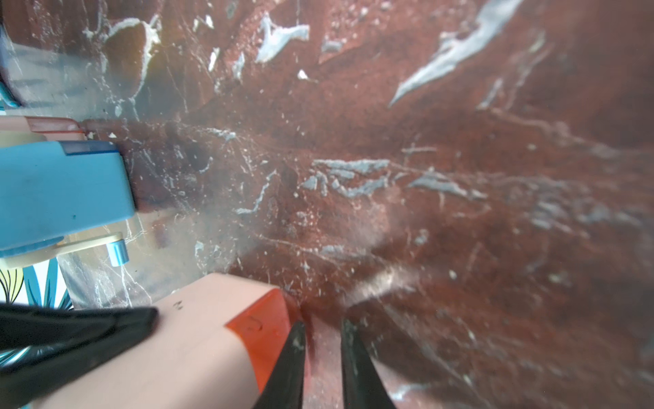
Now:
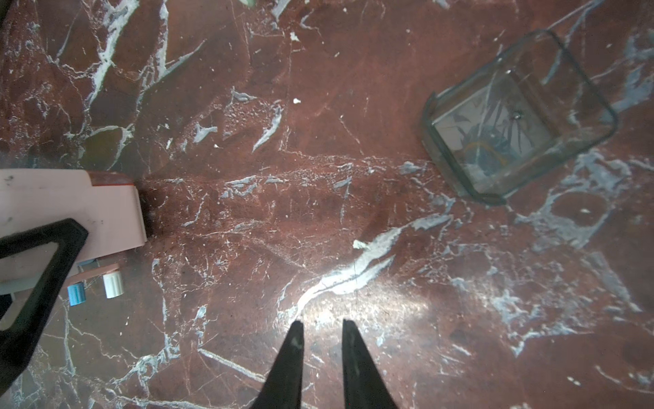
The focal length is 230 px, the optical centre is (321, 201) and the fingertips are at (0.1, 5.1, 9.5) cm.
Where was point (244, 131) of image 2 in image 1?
[379, 40]
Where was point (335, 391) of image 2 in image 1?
out of view
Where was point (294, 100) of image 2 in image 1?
out of view
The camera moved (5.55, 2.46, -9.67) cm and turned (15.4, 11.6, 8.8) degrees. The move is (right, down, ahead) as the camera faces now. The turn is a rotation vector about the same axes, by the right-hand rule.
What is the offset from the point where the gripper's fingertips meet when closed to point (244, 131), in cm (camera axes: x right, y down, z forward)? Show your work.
Same point in image 1: (379, 40)
Lens distortion: small
Without the rotation = (379, 40) rotated by (-15.4, -11.6, -8.8) degrees = (310, 119)
Parallax in x = 310 − 244 = 66 px
Pixels from centre = 310 − 321 = -11 px
Depth = (focal length × move right − pixels from centre × move ahead) / parallax = (230 × 5.55 − (-11) × (-9.67)) / 66 = (1276.5 − 106.37) / 66 = 1170.13 / 66 = 17.7 cm
Right of the camera ≈ -5.9 cm
Down from the camera ≈ -5.0 cm
From the fingertips = (right, down, depth) − fingertips = (-5.9, -5.0, 17.7) − (0.1, 5.1, 9.5) = (-6.0, -10.1, 8.2) cm
Between the fingers? no
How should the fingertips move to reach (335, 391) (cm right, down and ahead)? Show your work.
Same point in image 1: out of view, so can't triangulate
Estimated depth ≈ 16.2 cm
Right of the camera ≈ 1.0 cm
Down from the camera ≈ 12.5 cm
From the fingertips = (right, down, depth) − fingertips = (1.0, 12.5, 16.2) − (0.1, 5.1, 9.5) = (0.9, 7.4, 6.7) cm
Between the fingers? no
